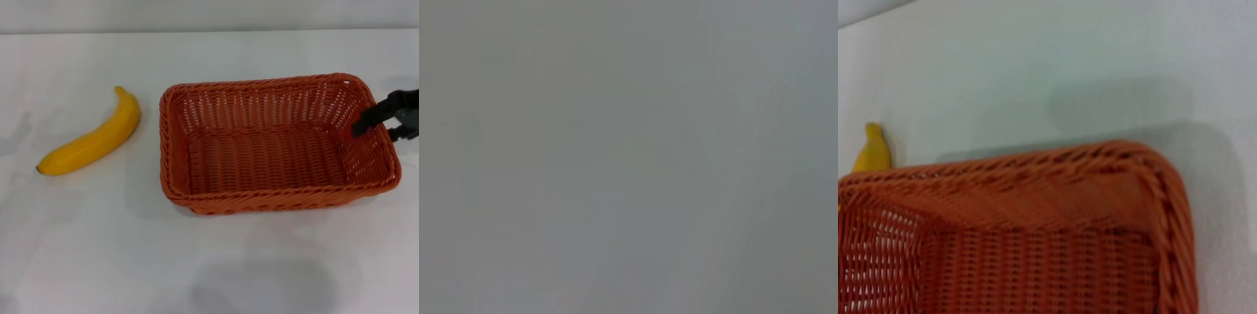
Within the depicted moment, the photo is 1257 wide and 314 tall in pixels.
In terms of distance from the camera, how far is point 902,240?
1.122 ft

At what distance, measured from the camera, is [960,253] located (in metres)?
0.333

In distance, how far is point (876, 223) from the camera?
331mm

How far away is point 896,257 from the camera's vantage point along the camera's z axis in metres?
0.339

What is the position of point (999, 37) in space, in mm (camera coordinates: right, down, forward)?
(-50, -114, 378)

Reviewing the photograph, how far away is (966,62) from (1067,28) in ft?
0.373

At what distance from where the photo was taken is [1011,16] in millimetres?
377

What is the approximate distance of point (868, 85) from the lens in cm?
48.2

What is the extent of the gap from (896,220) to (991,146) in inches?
3.97

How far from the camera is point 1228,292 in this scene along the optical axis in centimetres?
23.7

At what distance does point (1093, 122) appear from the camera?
0.303m

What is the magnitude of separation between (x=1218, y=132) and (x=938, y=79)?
0.924 ft

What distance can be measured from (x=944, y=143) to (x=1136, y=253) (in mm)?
215

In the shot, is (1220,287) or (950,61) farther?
(950,61)

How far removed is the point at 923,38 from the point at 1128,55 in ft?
0.829

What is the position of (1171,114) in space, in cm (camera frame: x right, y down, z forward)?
(8.3, -3.0, 27.5)

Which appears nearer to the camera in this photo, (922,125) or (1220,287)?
(1220,287)

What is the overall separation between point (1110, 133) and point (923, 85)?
231 mm

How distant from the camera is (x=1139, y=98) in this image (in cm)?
28.9

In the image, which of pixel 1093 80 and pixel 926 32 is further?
pixel 926 32

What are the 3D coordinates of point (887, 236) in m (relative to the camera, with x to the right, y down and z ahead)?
(-0.138, 0.066, 0.334)
